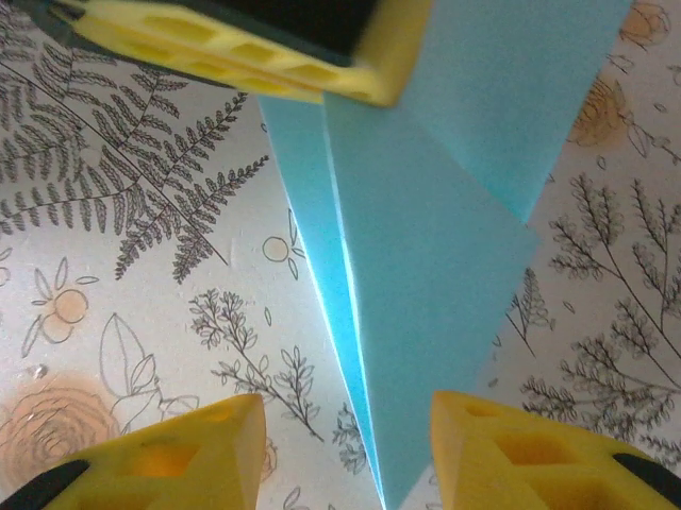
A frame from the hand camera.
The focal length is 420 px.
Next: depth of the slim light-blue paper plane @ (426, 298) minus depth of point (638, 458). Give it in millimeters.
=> 62 mm.
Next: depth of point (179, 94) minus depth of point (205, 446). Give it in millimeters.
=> 70 mm.
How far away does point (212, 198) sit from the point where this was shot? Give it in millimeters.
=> 135 mm.
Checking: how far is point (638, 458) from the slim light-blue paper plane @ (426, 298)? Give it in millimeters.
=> 68 mm.
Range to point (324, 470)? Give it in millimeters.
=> 128 mm.
